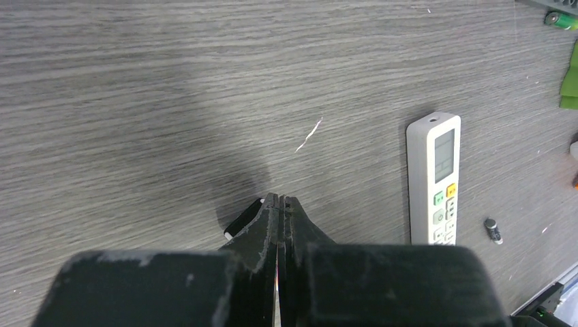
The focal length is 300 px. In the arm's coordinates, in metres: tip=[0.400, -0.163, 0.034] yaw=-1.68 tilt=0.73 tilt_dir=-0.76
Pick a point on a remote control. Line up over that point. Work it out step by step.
Remote control: pixel (432, 133)
Spot straight below the gripper: (263, 185)
Error right in the image ≈ 0.116 m
Error up in the image ≈ 0.023 m
Image right, in the arm's axes = (cos(yaw), sin(yaw)) = (cos(-1.68), sin(-1.68)) = (-0.109, -0.994)
Image up, in the arm's axes = (-sin(yaw), cos(yaw)) = (0.994, -0.109)
Move = error right × image right + error up × image up = 0.116 × (-0.109, -0.994) + 0.023 × (0.994, -0.109) = (0.010, -0.118) m
Target = tip + move = (0.400, -0.163) + (0.010, -0.118) = (0.410, -0.281) m
Length of the move = √(0.010² + (-0.118)²) = 0.118 m
Lined up to begin with (within 0.02 m)? 0.118 ≥ 0.02, so no
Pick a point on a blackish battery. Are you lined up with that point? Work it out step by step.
Blackish battery: pixel (490, 224)
Spot straight below the gripper: (263, 185)
Error right in the image ≈ 0.263 m
Error up in the image ≈ -0.096 m
Image right, in the arm's axes = (cos(yaw), sin(yaw)) = (cos(-1.68), sin(-1.68)) = (-0.109, -0.994)
Image up, in the arm's axes = (-sin(yaw), cos(yaw)) = (0.994, -0.109)
Move = error right × image right + error up × image up = 0.263 × (-0.109, -0.994) + (-0.096) × (0.994, -0.109) = (-0.124, -0.251) m
Target = tip + move = (0.400, -0.163) + (-0.124, -0.251) = (0.276, -0.414) m
Length of the move = √((-0.124)² + (-0.251)²) = 0.280 m
Lined up (within 0.02 m)? 0.280 ≥ 0.02, so no
